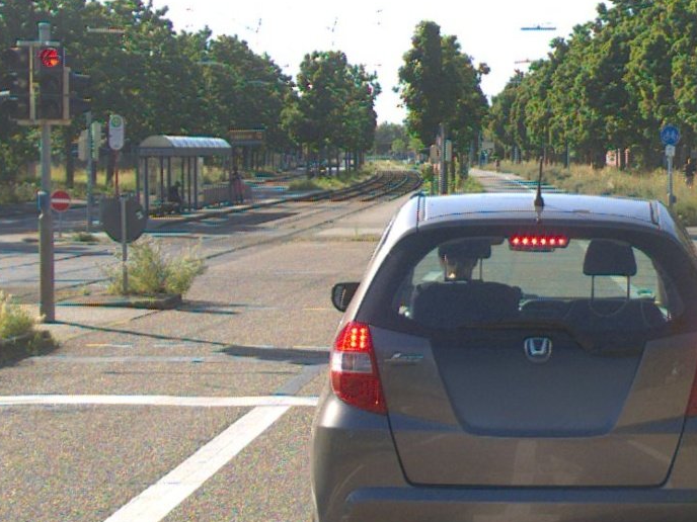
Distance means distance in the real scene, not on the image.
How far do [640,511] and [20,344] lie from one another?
1107 cm

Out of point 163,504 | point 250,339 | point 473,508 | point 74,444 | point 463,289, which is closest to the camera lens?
point 473,508

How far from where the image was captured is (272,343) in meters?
17.1

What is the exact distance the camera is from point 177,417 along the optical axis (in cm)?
1148

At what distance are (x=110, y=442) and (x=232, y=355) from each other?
17.6ft

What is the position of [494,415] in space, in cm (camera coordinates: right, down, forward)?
(51, 51, 571)

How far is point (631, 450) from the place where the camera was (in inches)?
221

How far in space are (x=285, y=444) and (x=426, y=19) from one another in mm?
46652

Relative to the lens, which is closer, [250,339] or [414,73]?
[250,339]

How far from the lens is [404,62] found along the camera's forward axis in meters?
56.7

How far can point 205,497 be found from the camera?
854cm

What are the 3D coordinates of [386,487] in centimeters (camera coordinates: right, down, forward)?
(14, 75, 578)

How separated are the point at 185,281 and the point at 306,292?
2.41m

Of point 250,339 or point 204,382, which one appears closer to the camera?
point 204,382

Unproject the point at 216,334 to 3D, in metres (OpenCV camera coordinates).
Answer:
(-1.38, 0.74, 17.92)

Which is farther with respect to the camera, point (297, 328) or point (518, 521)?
point (297, 328)

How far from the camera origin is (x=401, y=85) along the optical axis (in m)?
67.2

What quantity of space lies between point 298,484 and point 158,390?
4326 millimetres

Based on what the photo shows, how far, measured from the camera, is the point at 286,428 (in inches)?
433

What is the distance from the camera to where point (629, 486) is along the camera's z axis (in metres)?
5.65

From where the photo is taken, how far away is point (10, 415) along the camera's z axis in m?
11.7

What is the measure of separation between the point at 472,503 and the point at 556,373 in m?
0.53

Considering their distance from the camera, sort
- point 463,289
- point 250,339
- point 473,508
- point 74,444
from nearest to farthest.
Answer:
point 473,508, point 463,289, point 74,444, point 250,339
